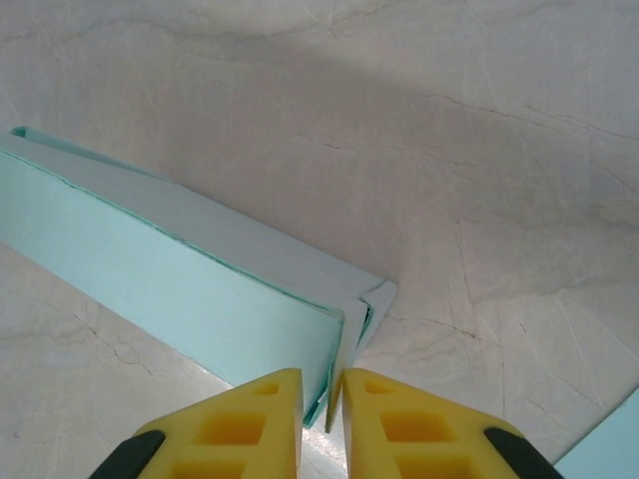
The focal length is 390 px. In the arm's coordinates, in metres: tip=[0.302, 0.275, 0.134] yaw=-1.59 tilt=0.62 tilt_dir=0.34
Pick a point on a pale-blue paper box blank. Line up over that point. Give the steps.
Pale-blue paper box blank: at (247, 299)
Spot straight below the gripper: (330, 379)
Offset right in the picture ≈ -0.022 m
Offset up in the picture ≈ 0.021 m
Picture right, in the arm's axes = (cos(yaw), sin(yaw)) = (cos(-1.59), sin(-1.59)) = (-0.019, -1.000)
Picture up, in the arm's axes = (-sin(yaw), cos(yaw)) = (1.000, -0.019)
Move = offset right · picture right + offset up · picture up = -0.022 · (-0.019, -1.000) + 0.021 · (1.000, -0.019) = (0.021, 0.022) m
Target = tip + move = (0.302, 0.275) + (0.021, 0.022) = (0.323, 0.297) m
Distance to move = √(0.021² + 0.022²) = 0.030 m
Lined up already (within 0.02 m)? 0.030 ≥ 0.02, so no
